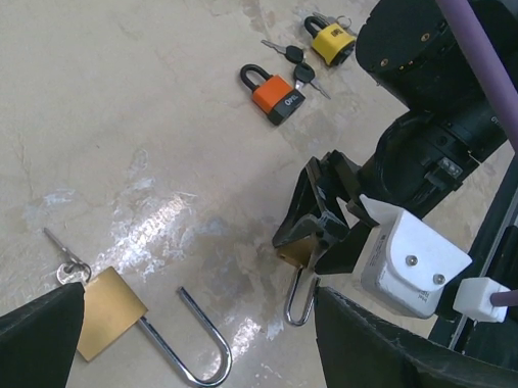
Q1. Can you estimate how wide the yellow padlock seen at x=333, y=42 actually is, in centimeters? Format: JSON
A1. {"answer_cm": 4.5}

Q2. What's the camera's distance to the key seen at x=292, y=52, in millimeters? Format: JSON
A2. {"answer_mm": 464}

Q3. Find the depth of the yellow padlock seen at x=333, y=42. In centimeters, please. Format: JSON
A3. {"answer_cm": 46.3}

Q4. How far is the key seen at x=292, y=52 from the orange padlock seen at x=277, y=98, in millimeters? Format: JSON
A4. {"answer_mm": 94}

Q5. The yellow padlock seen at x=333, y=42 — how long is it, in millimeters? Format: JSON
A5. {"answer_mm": 69}

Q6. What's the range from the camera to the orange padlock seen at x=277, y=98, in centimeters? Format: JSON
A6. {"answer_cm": 41.0}

